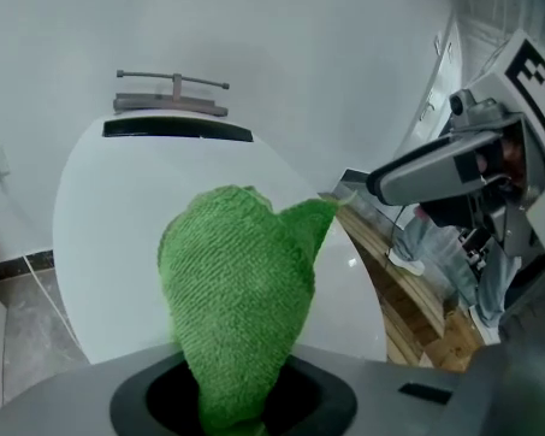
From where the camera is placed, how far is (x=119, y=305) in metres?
0.091

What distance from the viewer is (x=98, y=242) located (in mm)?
111

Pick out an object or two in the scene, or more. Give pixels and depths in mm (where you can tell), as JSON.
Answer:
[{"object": "cloth", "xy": [236, 289]}, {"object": "white toilet lid", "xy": [105, 229], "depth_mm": 122}]

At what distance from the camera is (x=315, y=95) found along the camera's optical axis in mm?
754

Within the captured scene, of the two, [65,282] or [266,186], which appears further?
[266,186]

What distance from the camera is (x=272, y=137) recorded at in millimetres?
756

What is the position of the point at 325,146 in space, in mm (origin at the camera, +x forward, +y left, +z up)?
(995, -292, 388)

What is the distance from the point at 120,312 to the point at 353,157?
55.20 inches

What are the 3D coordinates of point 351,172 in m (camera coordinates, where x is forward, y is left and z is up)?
(1.337, -0.580, 0.333)

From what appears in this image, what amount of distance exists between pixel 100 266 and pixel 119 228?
0.043 meters

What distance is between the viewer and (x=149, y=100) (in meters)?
0.331

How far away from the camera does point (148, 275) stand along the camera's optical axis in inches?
4.63

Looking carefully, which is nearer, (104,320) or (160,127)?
(104,320)

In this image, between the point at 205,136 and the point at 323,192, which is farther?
the point at 323,192

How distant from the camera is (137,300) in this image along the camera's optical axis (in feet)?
0.330

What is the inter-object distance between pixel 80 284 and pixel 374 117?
59.12 inches

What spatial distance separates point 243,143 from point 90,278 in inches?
14.28

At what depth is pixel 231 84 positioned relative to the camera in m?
0.527
